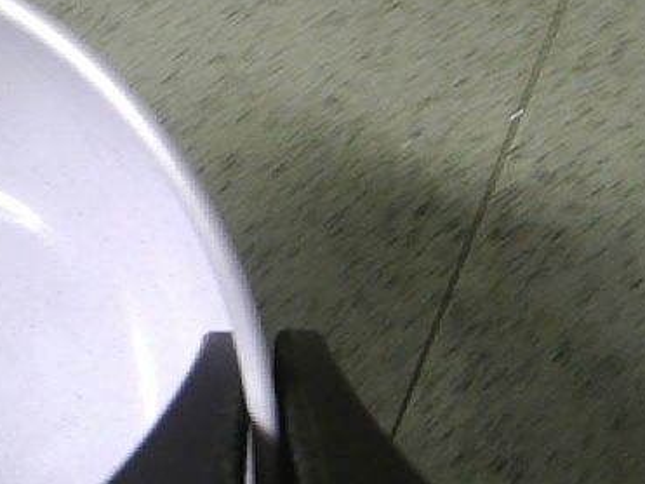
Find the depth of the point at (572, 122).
~10.5 in.
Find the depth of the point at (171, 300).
~5.5 in.
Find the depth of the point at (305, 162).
~11.0 in.
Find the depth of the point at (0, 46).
~4.8 in.
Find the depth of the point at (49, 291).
~6.0 in.
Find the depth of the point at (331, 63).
~11.1 in.
